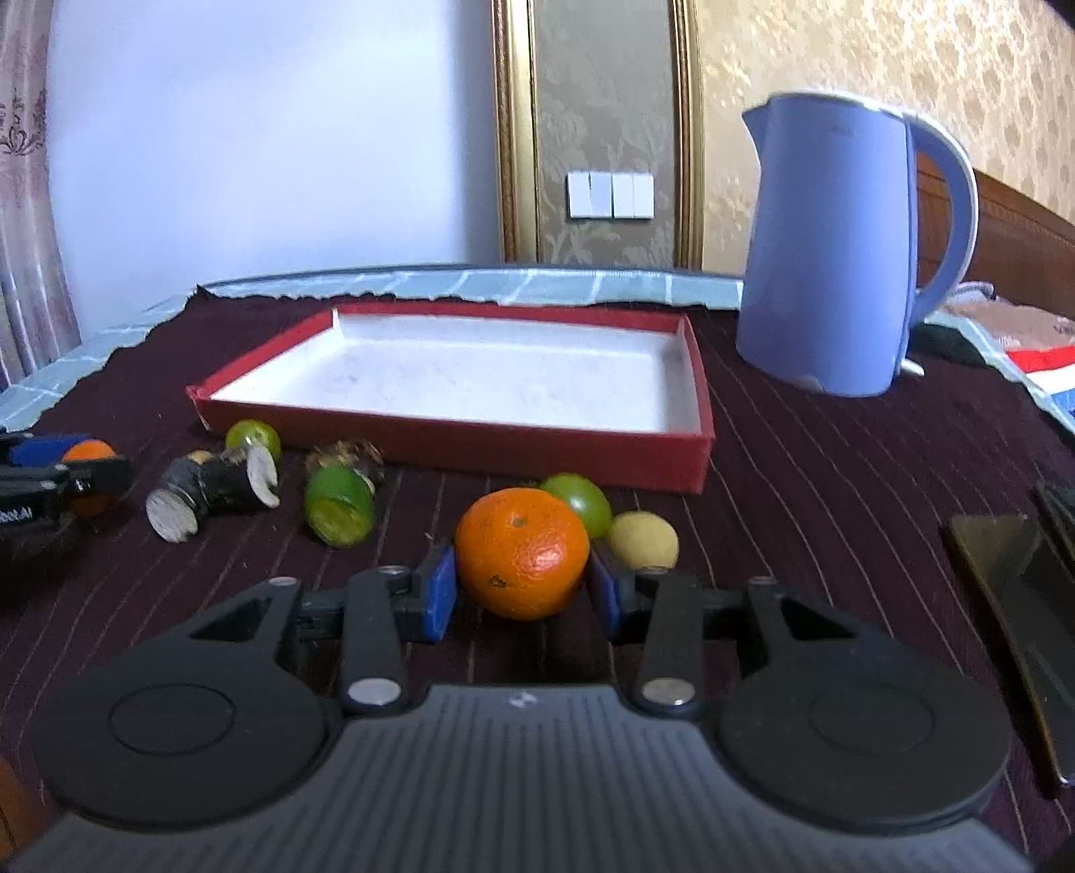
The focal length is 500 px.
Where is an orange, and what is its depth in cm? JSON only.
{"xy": [521, 540], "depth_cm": 12.7}
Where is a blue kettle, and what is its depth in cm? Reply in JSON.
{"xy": [830, 307], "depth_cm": 31.1}
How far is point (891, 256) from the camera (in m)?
0.283
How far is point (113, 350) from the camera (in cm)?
51.8
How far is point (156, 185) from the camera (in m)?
0.892
